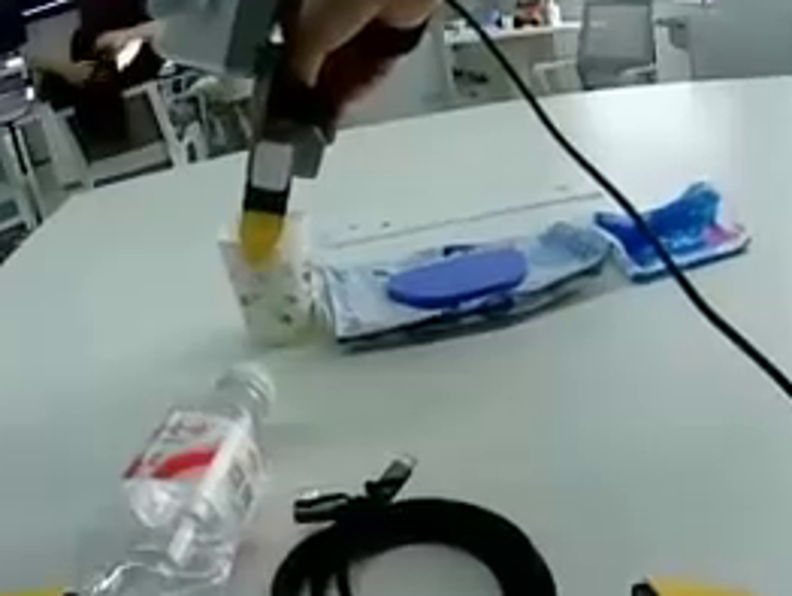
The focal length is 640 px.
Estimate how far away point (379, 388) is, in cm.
37.9
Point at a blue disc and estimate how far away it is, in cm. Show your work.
Position in the image: (467, 276)
Opposite edges: (390, 299), (524, 261)
Apparent size = √((524 − 390)² + (299 − 261)²) = 139 px
Actual size ≈ 10.7 cm
Distance = focal length × actual size ÷ apparent size = 640 × 10.7 ÷ 139 = 49.3 cm
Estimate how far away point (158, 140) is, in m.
2.557
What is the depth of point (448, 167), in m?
0.800
